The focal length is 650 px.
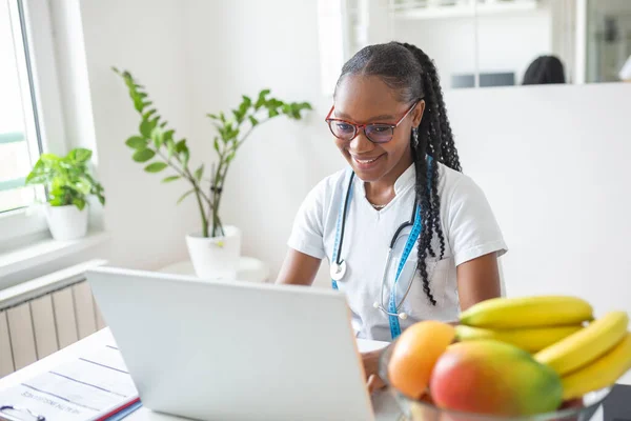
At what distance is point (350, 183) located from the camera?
5.40 feet

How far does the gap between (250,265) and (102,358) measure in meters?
1.54

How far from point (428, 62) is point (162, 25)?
64.9 inches

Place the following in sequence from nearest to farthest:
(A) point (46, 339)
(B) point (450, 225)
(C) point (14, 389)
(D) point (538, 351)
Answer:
(D) point (538, 351), (C) point (14, 389), (B) point (450, 225), (A) point (46, 339)

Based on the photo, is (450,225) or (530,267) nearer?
(450,225)

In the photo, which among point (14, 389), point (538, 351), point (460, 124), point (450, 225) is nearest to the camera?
point (538, 351)

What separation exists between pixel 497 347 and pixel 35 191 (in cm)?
227

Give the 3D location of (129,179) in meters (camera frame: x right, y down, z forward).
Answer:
(-0.79, -0.13, 2.75)

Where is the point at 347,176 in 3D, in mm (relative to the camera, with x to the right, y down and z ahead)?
(83, -88, 1677)

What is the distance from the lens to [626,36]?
2385 millimetres

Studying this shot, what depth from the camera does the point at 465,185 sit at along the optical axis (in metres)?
1.52

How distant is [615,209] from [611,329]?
1.93 m

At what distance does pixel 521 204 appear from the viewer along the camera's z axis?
8.55 feet

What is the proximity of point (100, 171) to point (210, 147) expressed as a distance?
0.63 meters

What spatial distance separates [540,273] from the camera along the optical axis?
103 inches

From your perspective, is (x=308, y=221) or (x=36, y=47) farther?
(x=36, y=47)

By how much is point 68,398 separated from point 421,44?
6.68 ft

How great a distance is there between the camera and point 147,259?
2.88m

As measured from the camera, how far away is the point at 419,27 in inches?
105

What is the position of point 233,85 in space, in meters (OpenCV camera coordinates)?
(-0.38, -0.58, 3.02)

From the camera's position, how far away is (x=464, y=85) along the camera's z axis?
2.64 m

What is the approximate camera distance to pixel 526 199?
2.60 meters

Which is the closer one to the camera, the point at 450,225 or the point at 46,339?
the point at 450,225
